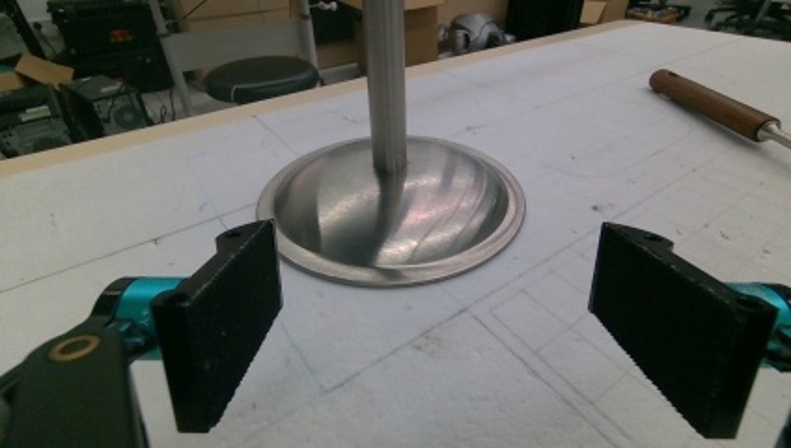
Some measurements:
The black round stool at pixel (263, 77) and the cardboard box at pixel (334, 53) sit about 1.646 meters from each other.
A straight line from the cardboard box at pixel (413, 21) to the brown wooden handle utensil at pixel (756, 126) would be 2.129 meters long.
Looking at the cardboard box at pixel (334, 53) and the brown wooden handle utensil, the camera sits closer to the brown wooden handle utensil.
